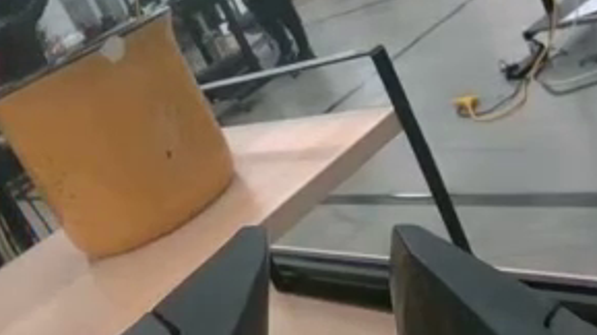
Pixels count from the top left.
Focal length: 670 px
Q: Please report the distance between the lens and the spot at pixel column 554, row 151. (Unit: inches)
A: 93.3 inches, roughly.
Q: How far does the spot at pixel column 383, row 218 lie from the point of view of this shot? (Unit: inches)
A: Roughly 97.9 inches from the viewpoint.
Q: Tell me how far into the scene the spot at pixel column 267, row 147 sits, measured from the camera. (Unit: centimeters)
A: Its depth is about 38.9 centimeters.
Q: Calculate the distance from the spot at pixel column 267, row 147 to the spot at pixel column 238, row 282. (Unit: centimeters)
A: It's about 30.7 centimeters.
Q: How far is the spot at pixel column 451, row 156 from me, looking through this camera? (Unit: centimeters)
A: It's 268.9 centimeters away.
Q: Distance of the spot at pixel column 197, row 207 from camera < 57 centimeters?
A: yes
